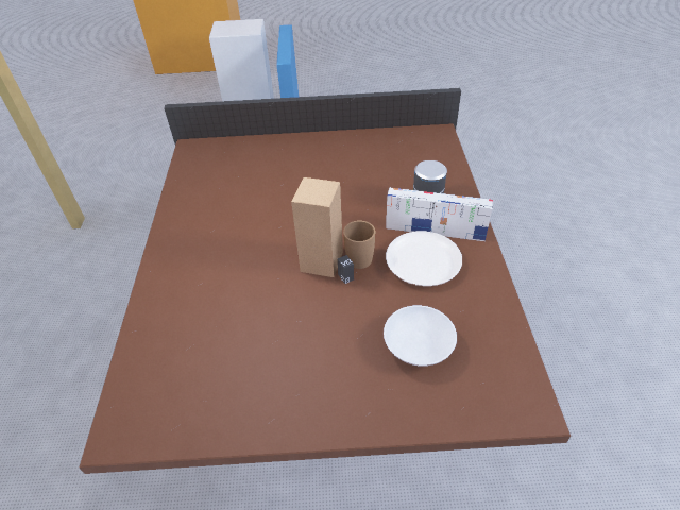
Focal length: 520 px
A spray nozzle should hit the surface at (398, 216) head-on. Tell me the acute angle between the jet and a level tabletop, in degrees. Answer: 0
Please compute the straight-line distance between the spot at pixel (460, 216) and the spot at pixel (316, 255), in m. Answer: 0.33
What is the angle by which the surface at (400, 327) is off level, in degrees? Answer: 32
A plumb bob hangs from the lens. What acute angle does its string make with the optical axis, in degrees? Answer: 45
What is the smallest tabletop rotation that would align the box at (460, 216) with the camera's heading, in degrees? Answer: 75
